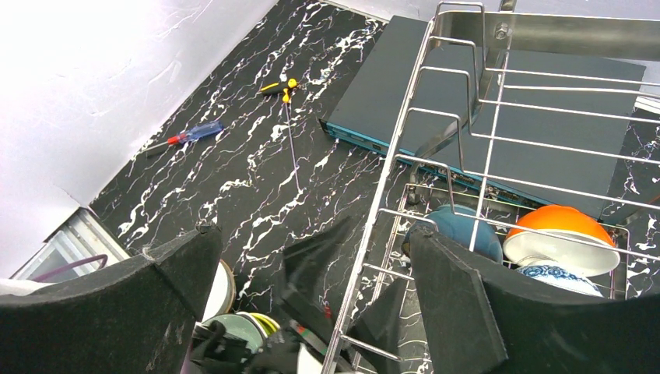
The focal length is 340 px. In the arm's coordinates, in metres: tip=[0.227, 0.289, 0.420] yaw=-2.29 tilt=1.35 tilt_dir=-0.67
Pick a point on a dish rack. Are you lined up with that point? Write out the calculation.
Dish rack: at (615, 38)
Where the gripper would land if lowered vertically: (374, 305)
Gap right in the image: about 0.183 m
Gap up in the image: about 0.125 m
Image right, in the arm's axes = (cos(yaw), sin(yaw)) = (cos(-2.29), sin(-2.29)) = (-0.659, -0.752)
Image up, in the arm's axes = (-sin(yaw), cos(yaw)) = (0.752, -0.659)
Move = gap right * image right + gap up * image up = 0.183 * (-0.659, -0.752) + 0.125 * (0.752, -0.659) = (-0.027, -0.220) m
New position = tip + move = (0.227, 0.289) + (-0.027, -0.220) = (0.200, 0.069) m
Distance to move = sqrt((-0.027)^2 + (-0.220)^2) = 0.222 m
Lined up (within 0.02 m)? 0.222 >= 0.02, so no
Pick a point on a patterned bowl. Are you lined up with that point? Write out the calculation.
Patterned bowl: at (546, 272)
Where the gripper would land if lowered vertically: (374, 305)
Gap right in the image: about 0.188 m
Gap up in the image: about 0.030 m
Image right, in the arm's axes = (cos(yaw), sin(yaw)) = (cos(-2.29), sin(-2.29)) = (-0.659, -0.752)
Image up, in the arm's axes = (-sin(yaw), cos(yaw)) = (0.752, -0.659)
Move = gap right * image right + gap up * image up = 0.188 * (-0.659, -0.752) + 0.030 * (0.752, -0.659) = (-0.101, -0.161) m
New position = tip + move = (0.227, 0.289) + (-0.101, -0.161) = (0.126, 0.128) m
Distance to move = sqrt((-0.101)^2 + (-0.161)^2) = 0.190 m
Lined up (within 0.02 m)? 0.190 >= 0.02, so no
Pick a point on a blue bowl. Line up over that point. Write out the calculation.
Blue bowl: at (454, 225)
Where the gripper would land if lowered vertically: (374, 305)
Gap right in the image: about 0.098 m
Gap up in the image: about 0.087 m
Image right, in the arm's axes = (cos(yaw), sin(yaw)) = (cos(-2.29), sin(-2.29)) = (-0.659, -0.752)
Image up, in the arm's axes = (-sin(yaw), cos(yaw)) = (0.752, -0.659)
Move = gap right * image right + gap up * image up = 0.098 * (-0.659, -0.752) + 0.087 * (0.752, -0.659) = (0.001, -0.131) m
New position = tip + move = (0.227, 0.289) + (0.001, -0.131) = (0.228, 0.158) m
Distance to move = sqrt(0.001^2 + (-0.131)^2) = 0.131 m
Already lined up (within 0.02 m)? 0.131 >= 0.02, so no
